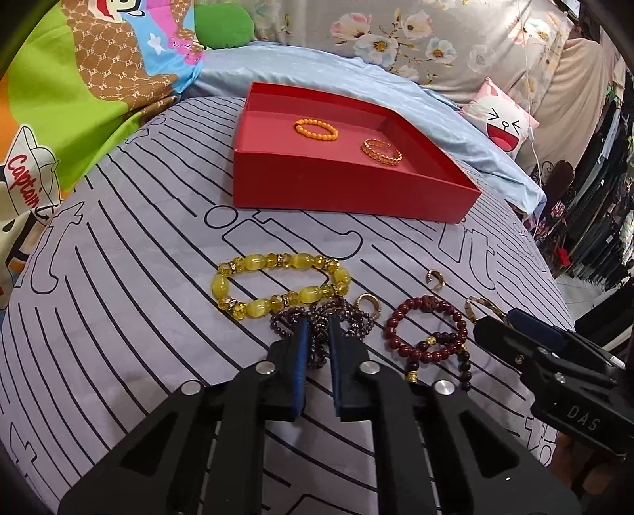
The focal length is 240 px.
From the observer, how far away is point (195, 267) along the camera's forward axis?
14.0 centimetres

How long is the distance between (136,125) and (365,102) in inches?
14.34

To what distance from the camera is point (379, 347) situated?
0.138 meters

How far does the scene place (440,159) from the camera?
263 mm

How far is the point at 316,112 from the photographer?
33.5 cm

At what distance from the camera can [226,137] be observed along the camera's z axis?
9.76 inches

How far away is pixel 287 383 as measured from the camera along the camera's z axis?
7.3 cm

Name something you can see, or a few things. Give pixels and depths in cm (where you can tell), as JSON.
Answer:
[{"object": "yellow bead bracelet", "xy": [277, 286]}, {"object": "red box", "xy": [337, 190], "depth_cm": 18.1}, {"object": "orange bead bracelet", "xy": [316, 130]}, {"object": "gold chain bracelet", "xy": [381, 151]}, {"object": "purple bead strand", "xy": [319, 319]}, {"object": "dark red bead bracelet", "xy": [428, 333]}]

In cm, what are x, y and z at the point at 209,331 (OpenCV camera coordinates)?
(-5.9, 4.0, 11.9)

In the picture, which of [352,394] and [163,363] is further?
[163,363]

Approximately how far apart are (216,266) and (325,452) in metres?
0.125

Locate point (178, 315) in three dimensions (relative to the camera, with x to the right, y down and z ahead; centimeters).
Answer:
(-7.8, 3.3, 11.8)

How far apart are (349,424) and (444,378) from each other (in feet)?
0.244

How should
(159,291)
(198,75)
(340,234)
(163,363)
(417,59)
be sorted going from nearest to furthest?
(163,363), (159,291), (340,234), (198,75), (417,59)

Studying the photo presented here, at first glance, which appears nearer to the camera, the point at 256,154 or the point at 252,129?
the point at 256,154

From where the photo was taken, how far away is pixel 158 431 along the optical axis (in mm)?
44

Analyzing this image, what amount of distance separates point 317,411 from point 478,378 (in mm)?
123

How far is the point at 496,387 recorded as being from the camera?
13.2 cm
